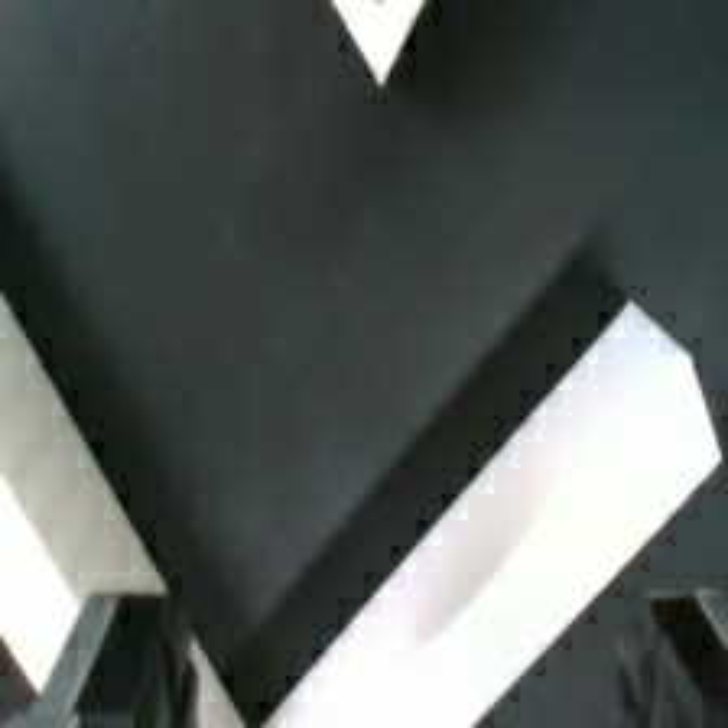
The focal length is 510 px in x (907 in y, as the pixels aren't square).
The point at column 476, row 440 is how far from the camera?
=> 16.6 cm
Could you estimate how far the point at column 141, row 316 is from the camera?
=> 15.3 cm
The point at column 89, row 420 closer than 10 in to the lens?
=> Yes
